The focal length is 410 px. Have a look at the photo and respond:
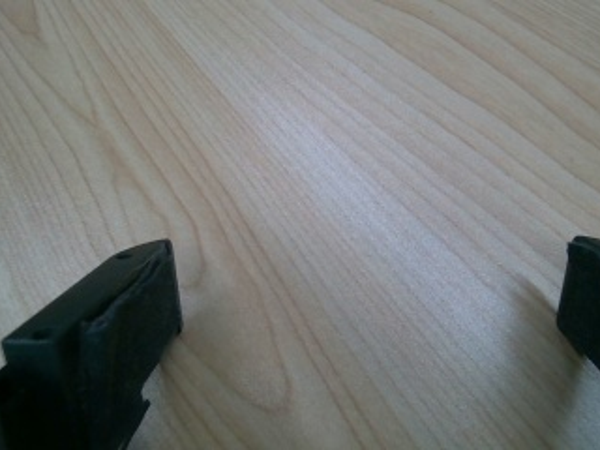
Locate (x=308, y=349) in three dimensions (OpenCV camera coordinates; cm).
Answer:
(0.2, 2.9, 9.4)

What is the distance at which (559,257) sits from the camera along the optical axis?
9.9cm

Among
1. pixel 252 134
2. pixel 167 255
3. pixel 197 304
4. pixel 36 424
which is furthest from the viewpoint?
pixel 252 134

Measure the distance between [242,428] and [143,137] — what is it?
87mm

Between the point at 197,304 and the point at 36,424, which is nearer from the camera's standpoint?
the point at 36,424

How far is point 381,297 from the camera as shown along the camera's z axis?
0.098 metres

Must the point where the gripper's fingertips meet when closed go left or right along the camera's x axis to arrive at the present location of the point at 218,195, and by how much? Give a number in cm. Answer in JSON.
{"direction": "left", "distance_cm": 4.0}

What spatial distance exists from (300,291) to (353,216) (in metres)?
0.025

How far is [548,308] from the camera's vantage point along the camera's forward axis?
94mm

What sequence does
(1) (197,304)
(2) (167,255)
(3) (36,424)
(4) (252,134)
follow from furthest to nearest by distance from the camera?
(4) (252,134), (1) (197,304), (2) (167,255), (3) (36,424)

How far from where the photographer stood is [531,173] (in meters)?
0.111

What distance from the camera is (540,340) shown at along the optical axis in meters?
0.090

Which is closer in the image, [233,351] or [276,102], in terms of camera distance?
[233,351]

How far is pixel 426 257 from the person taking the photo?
10.2cm

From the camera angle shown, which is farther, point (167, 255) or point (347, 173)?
point (347, 173)

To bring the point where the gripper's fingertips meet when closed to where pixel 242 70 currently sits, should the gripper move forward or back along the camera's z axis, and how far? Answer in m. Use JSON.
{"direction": "forward", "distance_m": 0.026}

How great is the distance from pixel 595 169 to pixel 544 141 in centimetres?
1.6

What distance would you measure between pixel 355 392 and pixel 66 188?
0.096 metres

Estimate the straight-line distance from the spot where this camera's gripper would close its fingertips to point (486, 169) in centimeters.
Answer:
4.2

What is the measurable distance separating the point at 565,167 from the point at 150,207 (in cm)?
11.8

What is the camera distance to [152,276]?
73 mm

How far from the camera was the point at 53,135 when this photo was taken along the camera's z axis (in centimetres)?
12.9

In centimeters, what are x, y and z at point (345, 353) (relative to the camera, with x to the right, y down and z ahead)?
(1.1, 2.9, 9.3)

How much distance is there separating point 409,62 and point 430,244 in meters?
0.067

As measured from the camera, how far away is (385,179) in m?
0.114

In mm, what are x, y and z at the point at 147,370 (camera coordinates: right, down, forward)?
(-27, 26, 74)

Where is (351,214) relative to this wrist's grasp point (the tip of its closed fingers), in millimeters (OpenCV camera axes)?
(-4, -9, -2)
